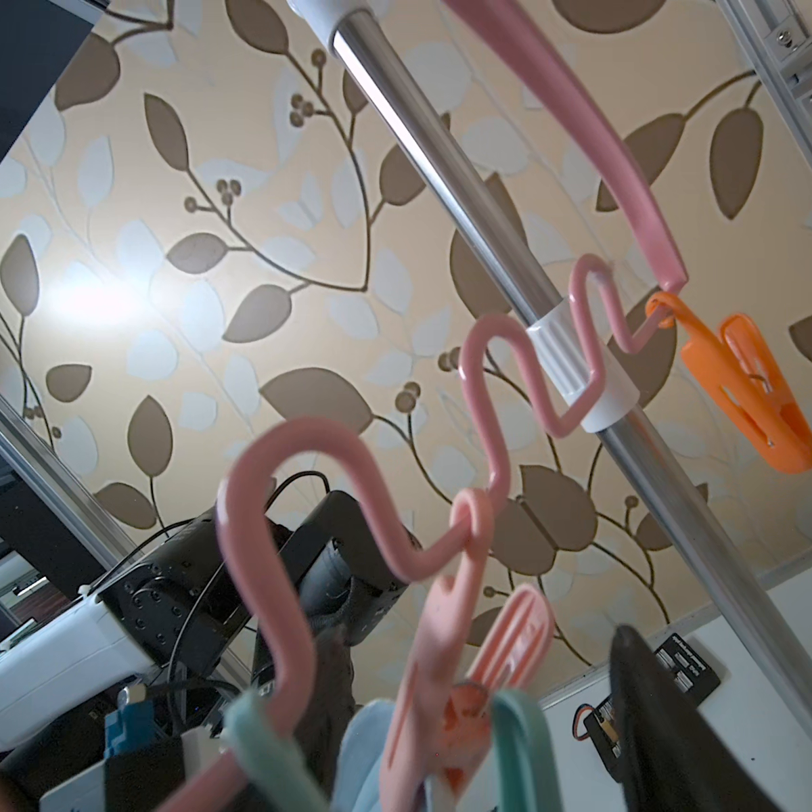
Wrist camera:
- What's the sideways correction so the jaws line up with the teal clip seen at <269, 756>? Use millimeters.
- Roughly 30 millimeters left.
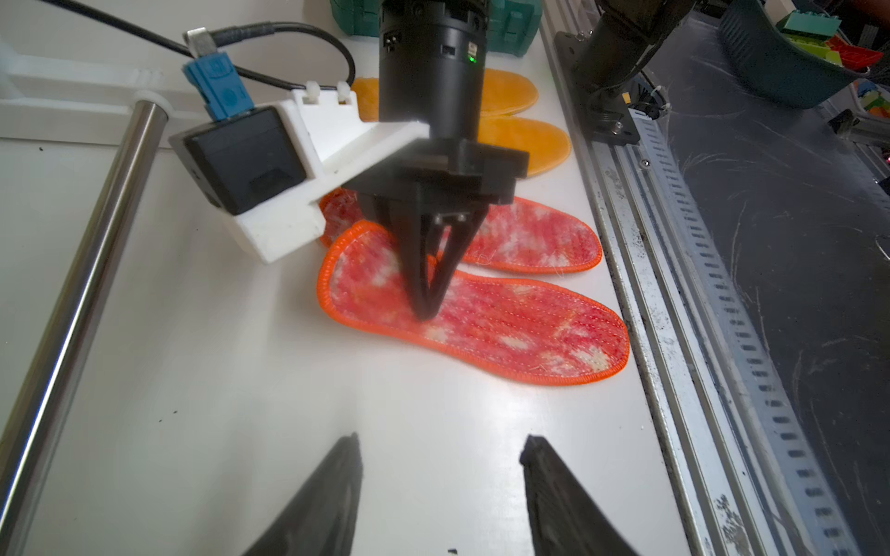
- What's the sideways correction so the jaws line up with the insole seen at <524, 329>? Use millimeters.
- Roughly 59 millimeters right.
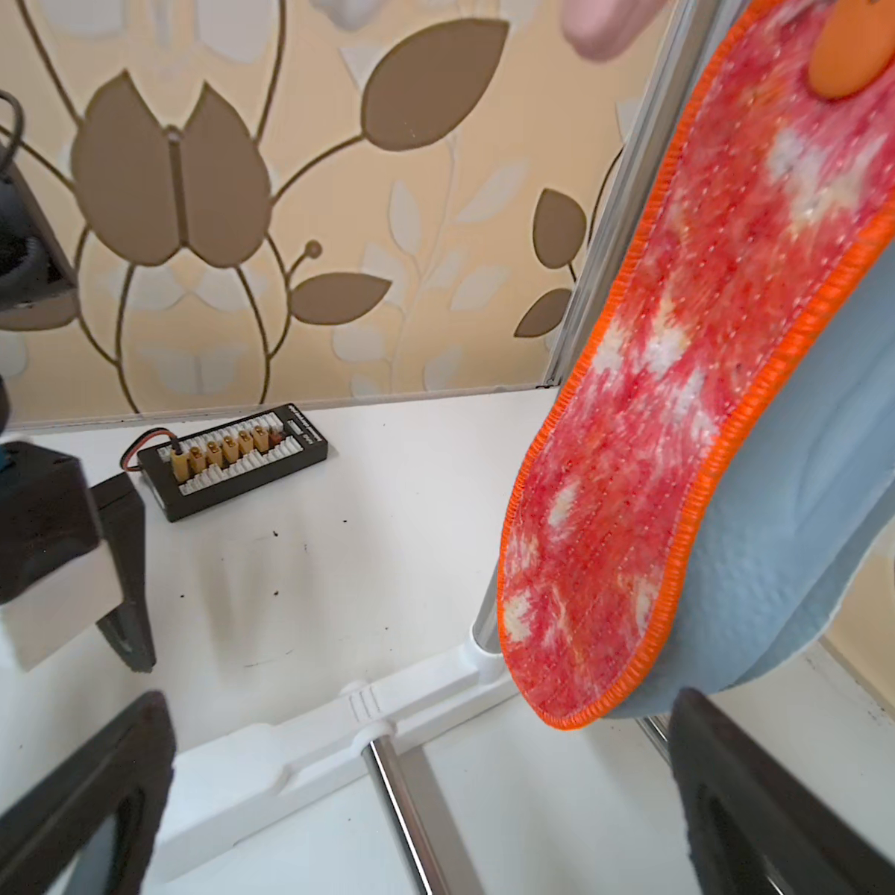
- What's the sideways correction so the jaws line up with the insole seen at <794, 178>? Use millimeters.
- Roughly 86 millimeters right.
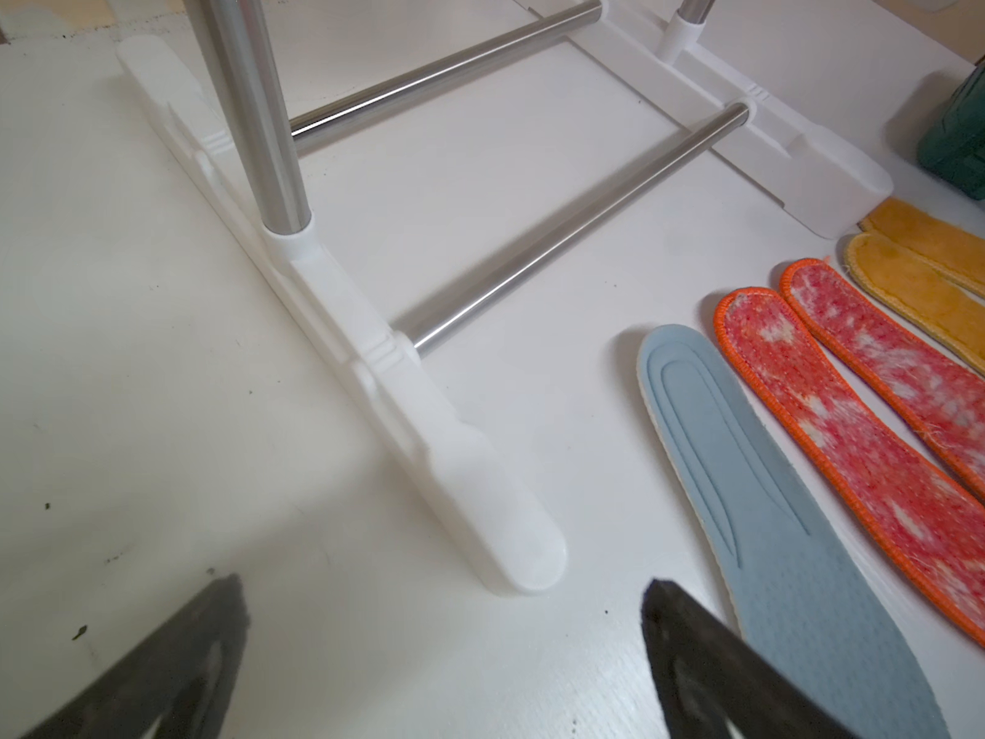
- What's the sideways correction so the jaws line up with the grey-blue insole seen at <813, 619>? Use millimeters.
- Roughly 183 millimeters right.
